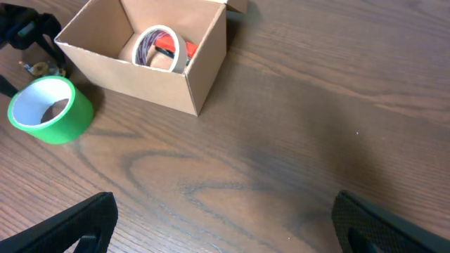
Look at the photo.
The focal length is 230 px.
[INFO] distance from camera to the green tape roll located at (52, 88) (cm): 34.3
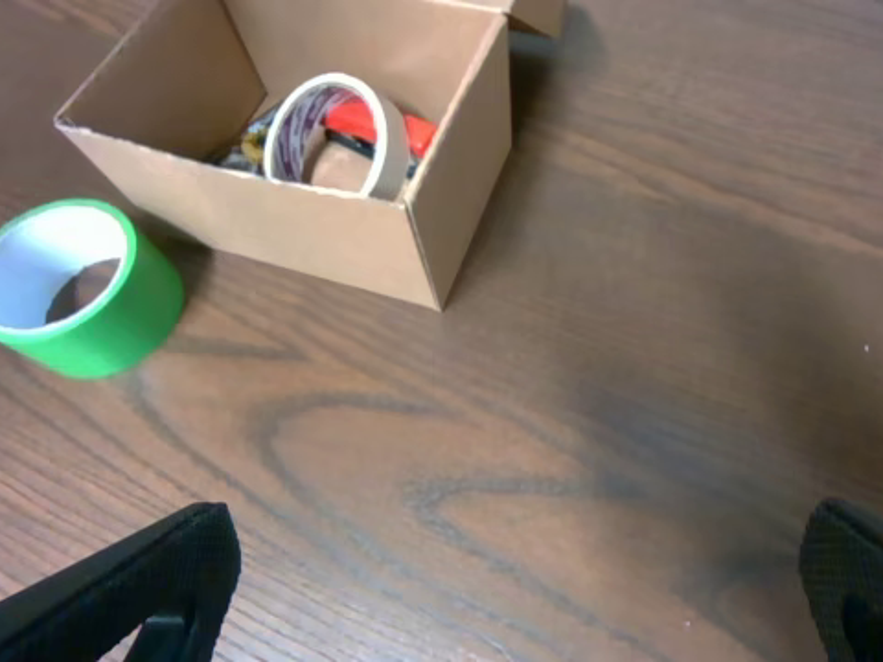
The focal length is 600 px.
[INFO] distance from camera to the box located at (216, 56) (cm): 36.5
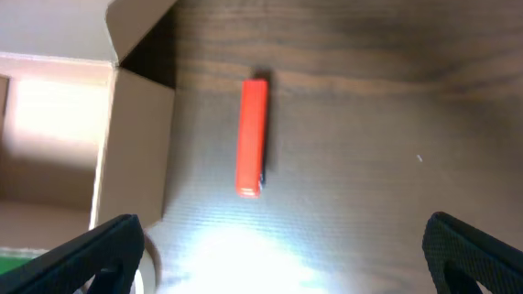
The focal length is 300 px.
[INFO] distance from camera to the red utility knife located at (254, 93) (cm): 26.5
